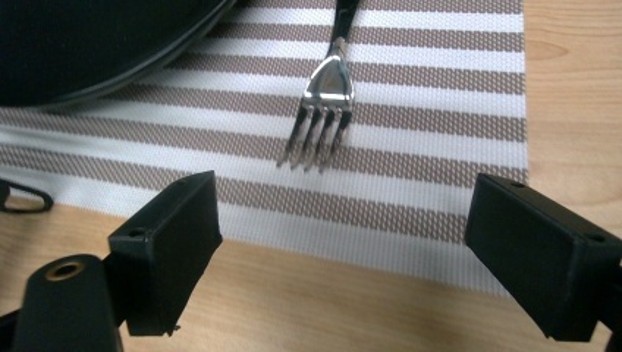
Input: Which is the closer of the two, the surface at x=188, y=201 or the surface at x=452, y=323?
Options: the surface at x=452, y=323 | the surface at x=188, y=201
Output: the surface at x=188, y=201
Input: Could you check which is nearer to the camera, the surface at x=170, y=203 or the surface at x=587, y=55?
Options: the surface at x=170, y=203 | the surface at x=587, y=55
Output: the surface at x=170, y=203
Input: For this image, is the camera closer to the surface at x=443, y=294 or not, when compared with the surface at x=145, y=297?
Options: Yes | No
Output: No
